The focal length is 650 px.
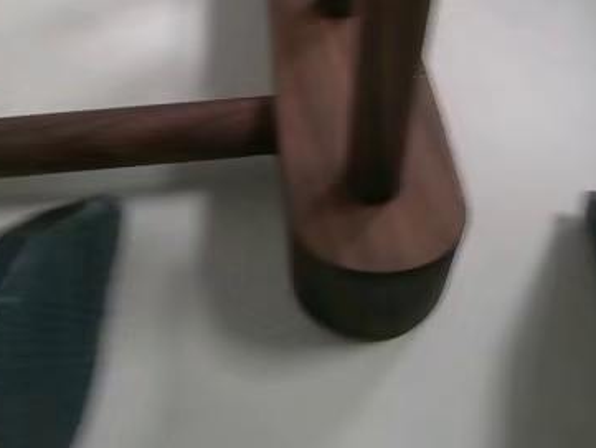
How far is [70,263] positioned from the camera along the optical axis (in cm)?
8.0

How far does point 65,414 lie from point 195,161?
4.3 cm

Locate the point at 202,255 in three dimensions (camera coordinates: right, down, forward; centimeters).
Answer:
(-1.5, 0.5, 10.3)

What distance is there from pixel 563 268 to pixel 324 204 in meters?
0.04

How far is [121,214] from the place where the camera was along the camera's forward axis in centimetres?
9.8

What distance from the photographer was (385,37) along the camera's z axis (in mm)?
66

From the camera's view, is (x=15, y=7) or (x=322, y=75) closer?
(x=322, y=75)

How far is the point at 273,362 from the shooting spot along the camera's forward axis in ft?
0.31

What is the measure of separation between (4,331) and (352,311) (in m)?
0.04

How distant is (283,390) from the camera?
0.09 meters

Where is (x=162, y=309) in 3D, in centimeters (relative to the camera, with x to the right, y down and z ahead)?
(-2.0, 1.3, 9.9)

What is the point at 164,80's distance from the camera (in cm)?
12.5

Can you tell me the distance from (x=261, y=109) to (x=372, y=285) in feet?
0.12

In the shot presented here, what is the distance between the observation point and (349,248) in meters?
0.08

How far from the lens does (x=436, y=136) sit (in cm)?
8.9

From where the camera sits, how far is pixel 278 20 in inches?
3.96

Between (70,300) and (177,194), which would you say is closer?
(70,300)

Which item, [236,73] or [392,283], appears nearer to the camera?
[392,283]

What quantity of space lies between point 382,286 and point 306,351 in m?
0.02

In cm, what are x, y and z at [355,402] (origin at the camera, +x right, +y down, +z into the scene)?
(0.8, 2.5, 9.3)

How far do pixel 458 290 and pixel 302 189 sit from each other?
3.2 cm
